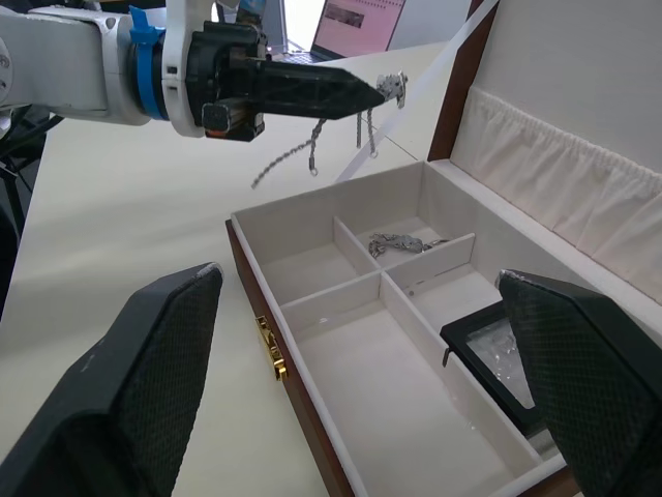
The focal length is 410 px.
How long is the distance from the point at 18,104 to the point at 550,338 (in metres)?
0.290

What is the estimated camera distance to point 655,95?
7.88 inches

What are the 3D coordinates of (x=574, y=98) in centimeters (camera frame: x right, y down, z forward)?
(14.6, -9.1, 23.7)

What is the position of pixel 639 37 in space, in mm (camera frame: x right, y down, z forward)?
(157, -108, 201)

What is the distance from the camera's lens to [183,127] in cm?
23.2

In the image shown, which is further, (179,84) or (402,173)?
(402,173)

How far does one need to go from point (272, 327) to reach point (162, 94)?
144 millimetres

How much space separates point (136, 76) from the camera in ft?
0.744

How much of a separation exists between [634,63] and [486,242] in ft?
0.426

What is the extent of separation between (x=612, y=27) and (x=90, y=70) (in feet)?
0.936

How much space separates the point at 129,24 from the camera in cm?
22.1

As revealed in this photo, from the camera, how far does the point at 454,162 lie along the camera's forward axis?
329mm

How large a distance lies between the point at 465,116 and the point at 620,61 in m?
0.112

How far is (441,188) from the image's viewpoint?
0.315 m

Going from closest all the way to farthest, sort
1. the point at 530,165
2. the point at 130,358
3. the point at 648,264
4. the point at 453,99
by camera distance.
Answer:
the point at 130,358
the point at 648,264
the point at 530,165
the point at 453,99

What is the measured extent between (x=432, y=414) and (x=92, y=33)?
27.5cm

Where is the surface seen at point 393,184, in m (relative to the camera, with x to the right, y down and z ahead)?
(0.051, -0.052, 0.322)

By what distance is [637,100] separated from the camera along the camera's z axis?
0.681ft

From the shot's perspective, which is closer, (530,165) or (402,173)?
(530,165)

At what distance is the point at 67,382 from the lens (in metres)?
0.059

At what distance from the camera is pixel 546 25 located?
0.243 meters

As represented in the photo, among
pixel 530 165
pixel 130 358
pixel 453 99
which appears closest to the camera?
pixel 130 358

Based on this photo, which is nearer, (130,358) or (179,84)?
(130,358)
